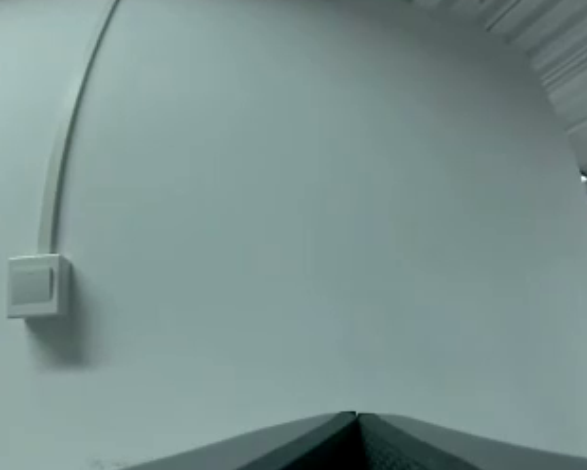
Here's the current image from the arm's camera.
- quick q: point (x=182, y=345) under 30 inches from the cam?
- yes
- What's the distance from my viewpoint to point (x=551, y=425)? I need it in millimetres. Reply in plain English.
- Measured from the camera, point (x=551, y=425) is 541 millimetres away.
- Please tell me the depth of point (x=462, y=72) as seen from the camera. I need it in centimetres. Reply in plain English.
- Relative to the camera, point (x=462, y=72) sits at a depth of 94.1 centimetres.
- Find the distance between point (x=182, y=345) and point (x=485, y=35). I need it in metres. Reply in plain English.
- The estimated distance from point (x=485, y=35) to point (x=182, y=345) is 1.910 metres.
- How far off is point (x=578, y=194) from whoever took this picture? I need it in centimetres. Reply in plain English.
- The camera sees point (x=578, y=194) at a depth of 102.1 centimetres.
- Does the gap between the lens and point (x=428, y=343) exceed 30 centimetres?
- yes
